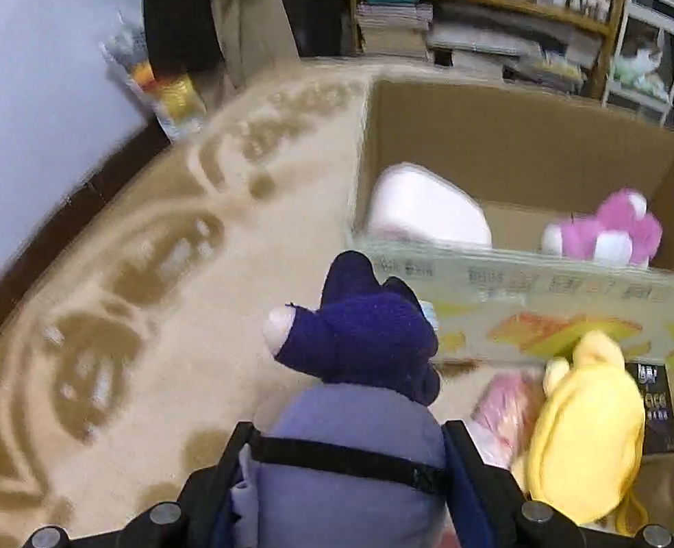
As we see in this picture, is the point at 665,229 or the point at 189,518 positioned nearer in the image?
the point at 189,518

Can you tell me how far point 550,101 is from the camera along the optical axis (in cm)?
23.8

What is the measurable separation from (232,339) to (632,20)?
1.311 m

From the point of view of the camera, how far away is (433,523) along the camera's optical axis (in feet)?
0.291

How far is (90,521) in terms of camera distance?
0.187 m

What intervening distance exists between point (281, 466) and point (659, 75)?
127.3cm

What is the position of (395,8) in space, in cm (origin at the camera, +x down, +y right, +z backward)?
(-68.7, 14.1, -92.5)

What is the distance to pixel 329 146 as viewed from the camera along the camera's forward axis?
0.391 meters

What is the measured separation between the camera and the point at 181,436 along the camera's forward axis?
8.92 inches

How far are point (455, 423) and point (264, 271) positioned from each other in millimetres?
214

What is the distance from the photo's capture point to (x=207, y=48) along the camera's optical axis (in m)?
0.945

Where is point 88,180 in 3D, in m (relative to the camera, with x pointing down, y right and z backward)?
(-0.287, -0.711, -1.048)

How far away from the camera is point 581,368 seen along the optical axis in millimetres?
181

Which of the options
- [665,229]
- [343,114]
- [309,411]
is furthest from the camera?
[343,114]

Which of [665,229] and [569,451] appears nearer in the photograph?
[569,451]

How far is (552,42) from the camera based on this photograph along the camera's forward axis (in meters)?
0.922

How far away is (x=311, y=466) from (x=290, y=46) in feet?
3.757

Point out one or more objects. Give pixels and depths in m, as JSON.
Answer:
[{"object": "purple plush doll", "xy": [349, 486], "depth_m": 0.085}, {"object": "black tissue packet", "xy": [657, 407], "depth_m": 0.198}, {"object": "open cardboard box", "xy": [555, 287], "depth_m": 0.170}, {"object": "yellow plush", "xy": [589, 431], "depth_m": 0.167}, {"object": "pink plush", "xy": [606, 229], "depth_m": 0.240}]
